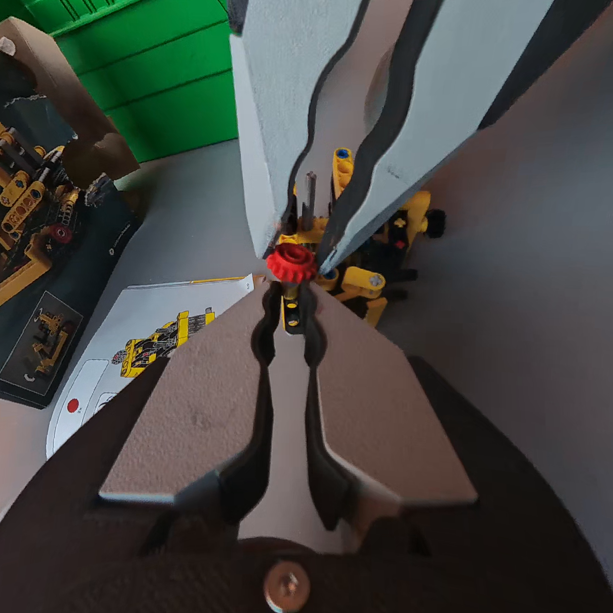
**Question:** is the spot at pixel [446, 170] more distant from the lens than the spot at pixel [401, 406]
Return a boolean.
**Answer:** True

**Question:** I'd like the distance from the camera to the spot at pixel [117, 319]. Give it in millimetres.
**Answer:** 227 mm

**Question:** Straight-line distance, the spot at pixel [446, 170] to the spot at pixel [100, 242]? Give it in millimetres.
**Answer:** 217 mm

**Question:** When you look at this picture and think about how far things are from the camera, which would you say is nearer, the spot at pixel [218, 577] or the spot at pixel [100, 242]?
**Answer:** The spot at pixel [218, 577]

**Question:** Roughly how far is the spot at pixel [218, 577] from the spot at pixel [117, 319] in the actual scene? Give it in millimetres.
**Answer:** 208 mm

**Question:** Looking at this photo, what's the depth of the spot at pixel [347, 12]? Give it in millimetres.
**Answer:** 89 mm

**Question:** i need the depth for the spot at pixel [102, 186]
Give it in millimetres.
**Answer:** 218 mm

